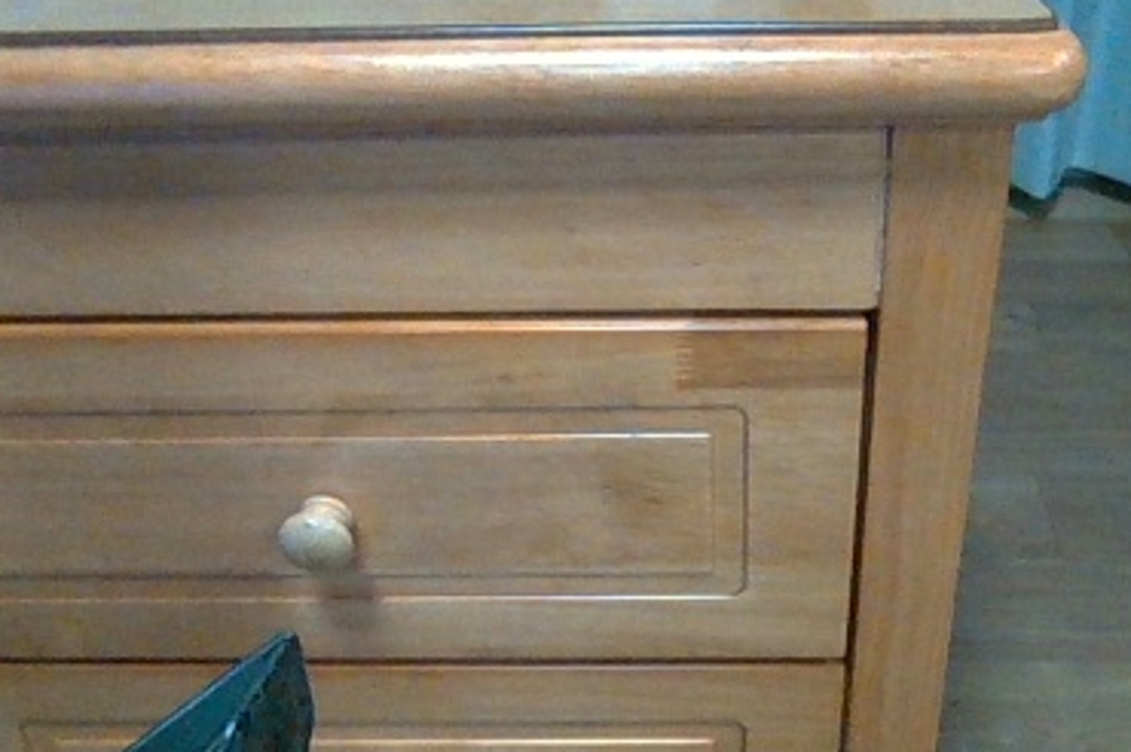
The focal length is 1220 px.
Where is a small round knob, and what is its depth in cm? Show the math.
Pixel: (316, 539)
Opposite edges: (317, 496), (317, 573)
Size in pixels = 573 − 496 = 77 px
True size ≈ 2.6 cm
Depth = focal length × true size / size in pixels = 1220 × 2.6 / 77 = 41.2 cm
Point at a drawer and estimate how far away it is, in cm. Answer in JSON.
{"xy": [32, 487], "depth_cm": 42.3}
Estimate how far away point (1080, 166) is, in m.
1.449
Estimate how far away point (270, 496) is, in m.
0.424
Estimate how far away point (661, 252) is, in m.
0.377
